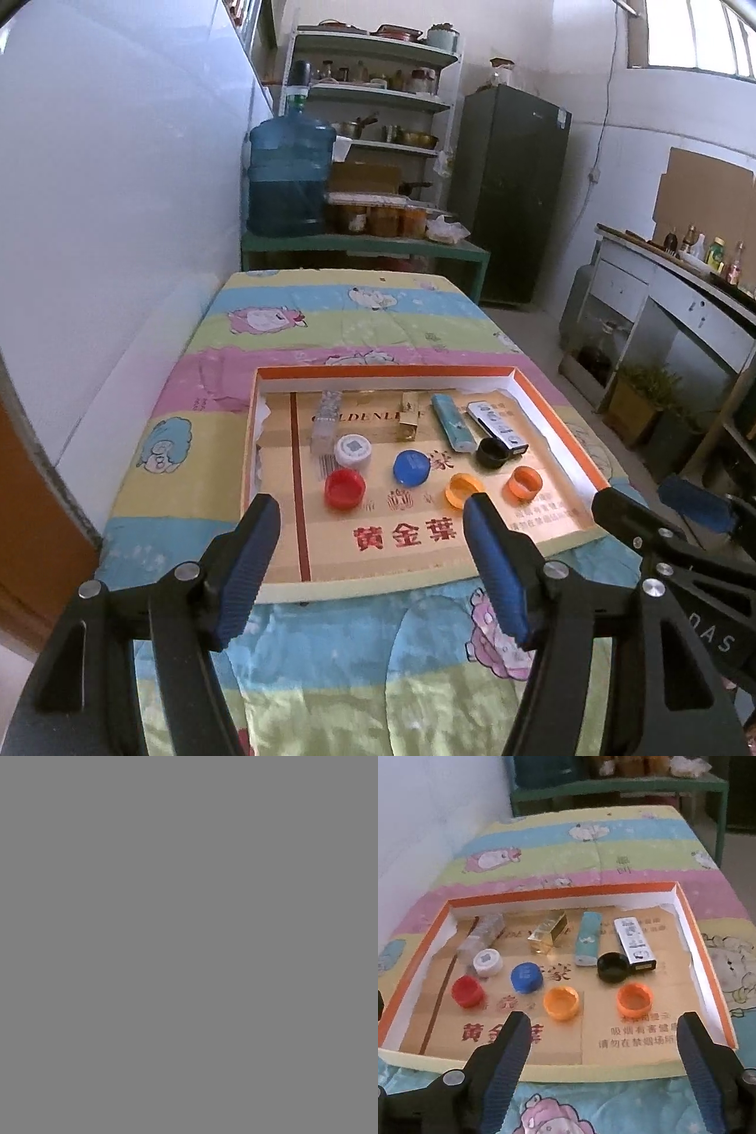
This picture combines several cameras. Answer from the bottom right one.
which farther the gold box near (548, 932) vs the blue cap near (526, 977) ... The gold box.
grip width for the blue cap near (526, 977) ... 3 cm.
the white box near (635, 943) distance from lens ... 30 cm.
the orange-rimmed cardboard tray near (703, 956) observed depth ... 27 cm.
